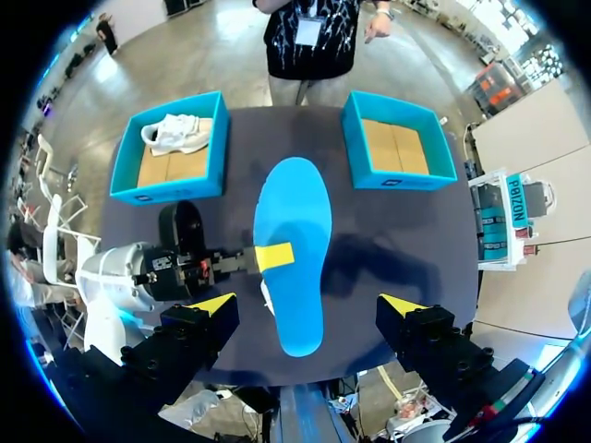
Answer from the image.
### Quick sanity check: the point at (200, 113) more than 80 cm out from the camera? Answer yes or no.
No.

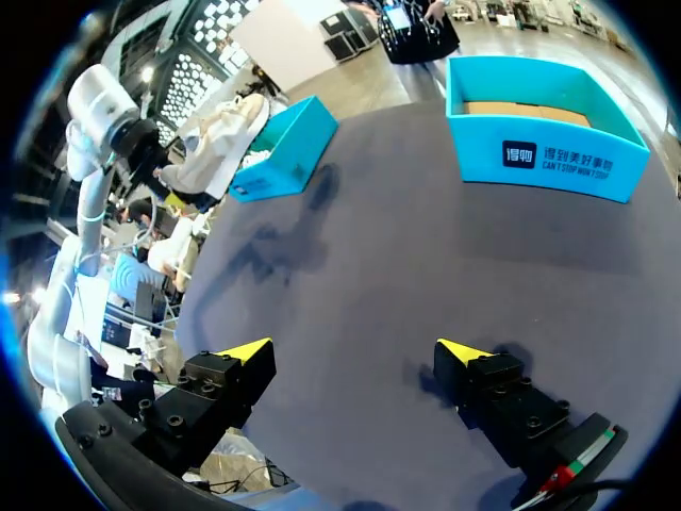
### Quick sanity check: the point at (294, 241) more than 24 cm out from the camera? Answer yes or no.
Yes.

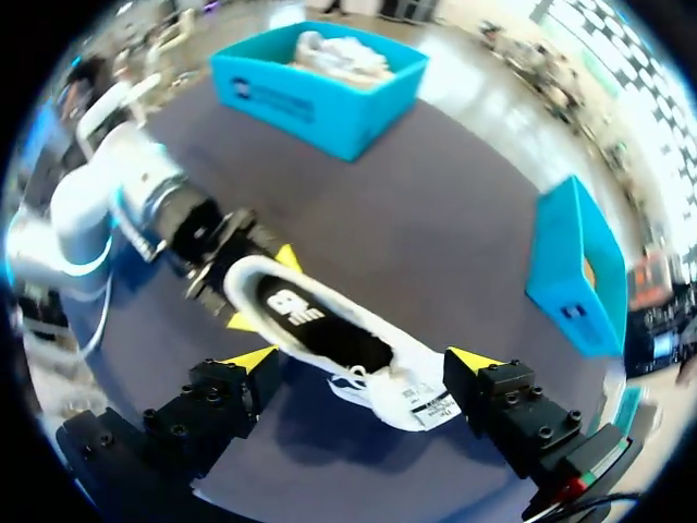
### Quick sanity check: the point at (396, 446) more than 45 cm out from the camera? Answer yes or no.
No.

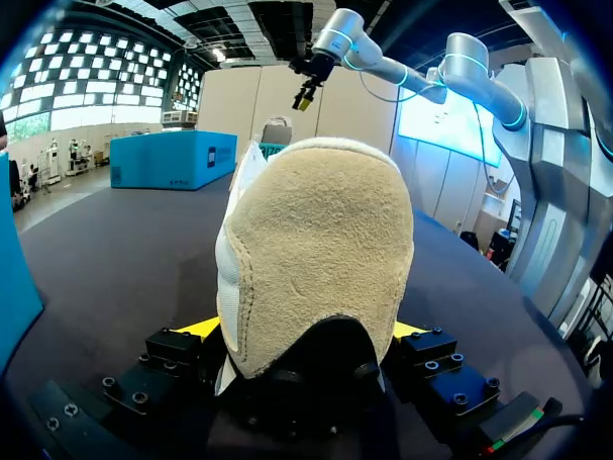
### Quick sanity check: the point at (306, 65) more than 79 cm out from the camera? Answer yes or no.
No.

